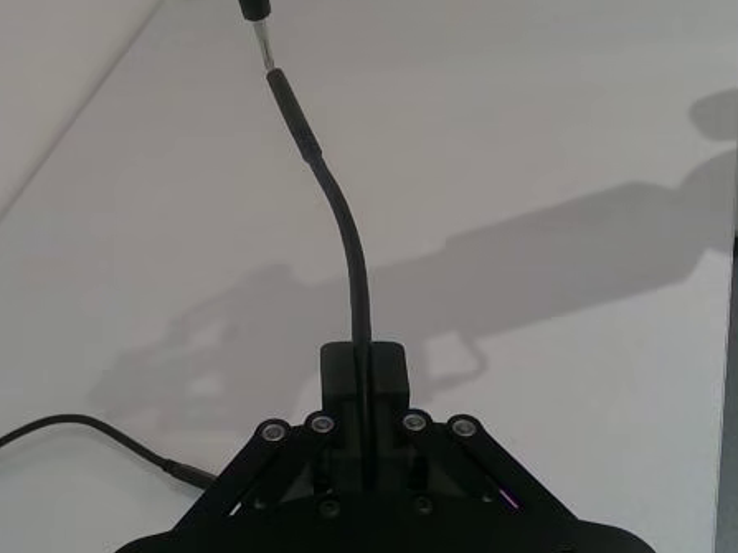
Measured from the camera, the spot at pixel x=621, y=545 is 10.4 centimetres away.
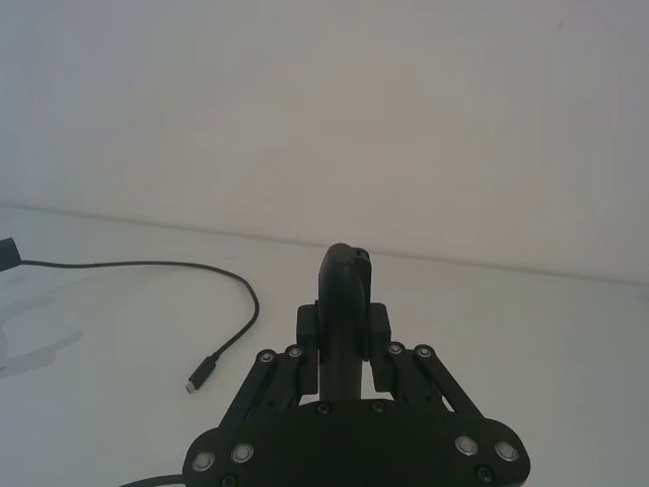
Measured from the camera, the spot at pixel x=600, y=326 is 38.1 centimetres away.
